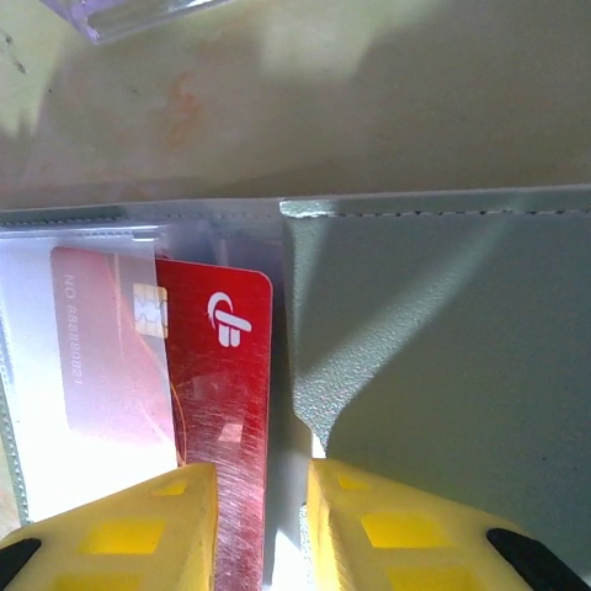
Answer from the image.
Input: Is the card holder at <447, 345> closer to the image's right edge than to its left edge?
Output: Yes.
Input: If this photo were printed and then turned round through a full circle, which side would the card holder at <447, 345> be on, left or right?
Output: Right.
